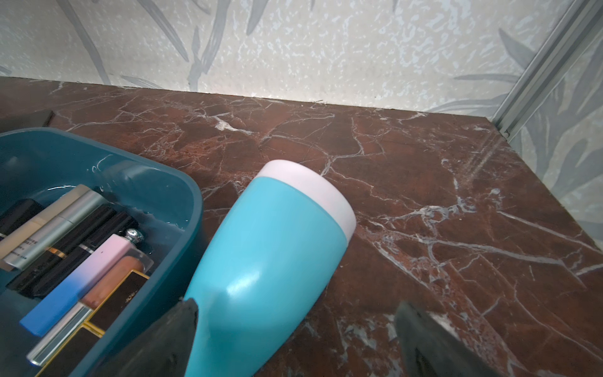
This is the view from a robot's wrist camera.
| lateral gap from the gripper to the pink-and-blue tube seen at (82, 274) | 16.1 cm left |
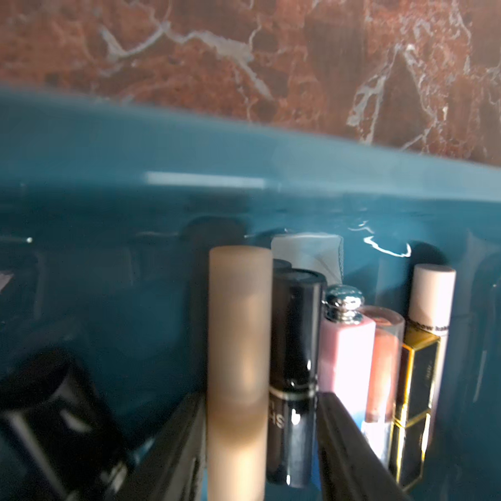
| lateral gap from the gripper to the beige lipstick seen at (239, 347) | 0.6 cm left |
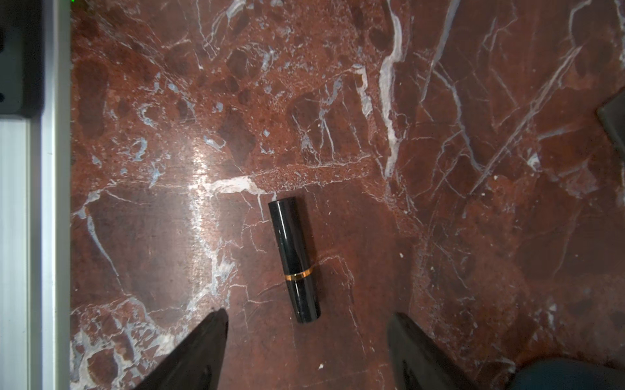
| lateral gap from the gripper to the lipstick | 0.8 cm left |
